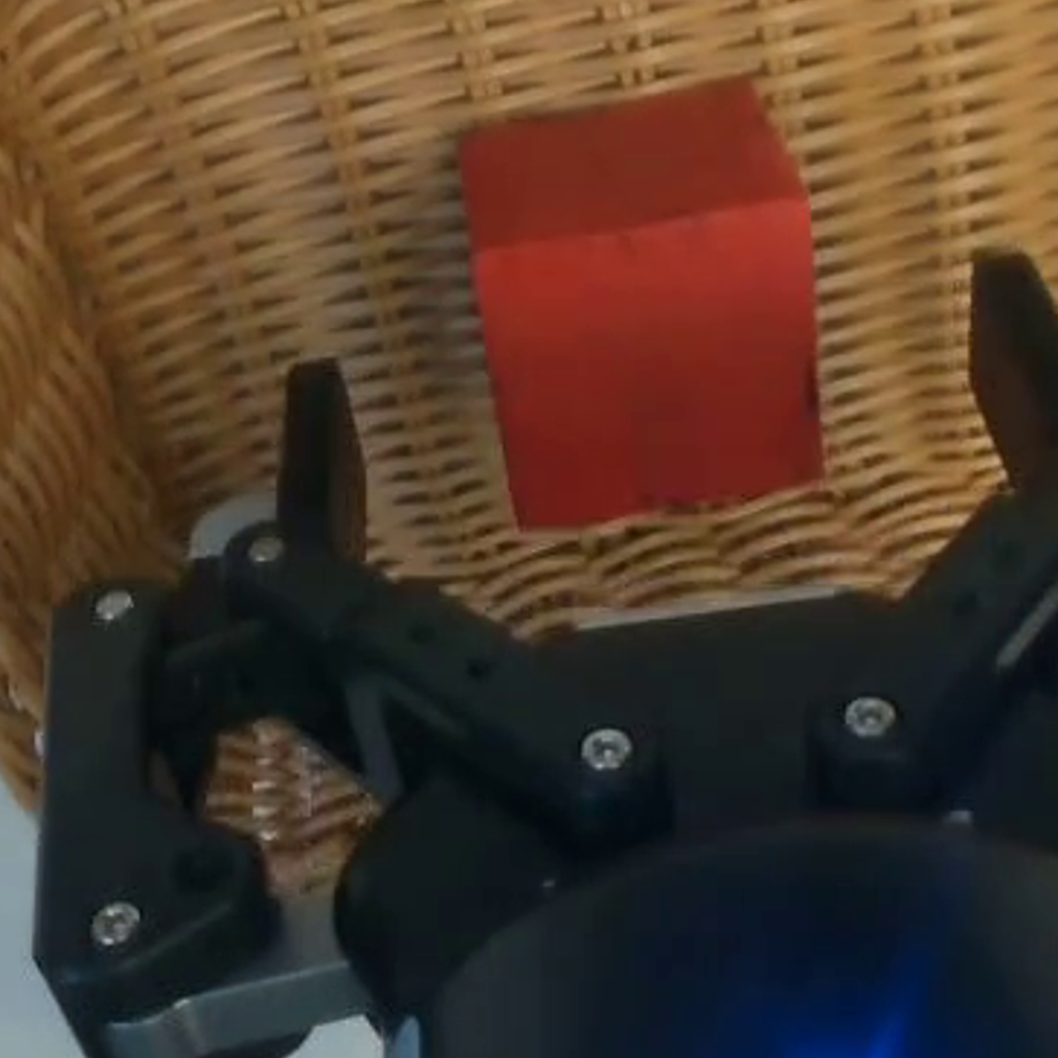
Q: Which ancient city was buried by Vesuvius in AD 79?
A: Pompeii
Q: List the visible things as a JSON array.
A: ["red block", "wicker basket", "black robotic gripper", "screws"]
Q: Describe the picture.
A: A black robotic gripper is positioned over a woven wicker basket with a red block inside it.
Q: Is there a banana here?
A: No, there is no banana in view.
Q: Looking at the cube at 637,300, how wide is it (centimetres)? Tell me briefly.
A: 4.8 cm, roughly.
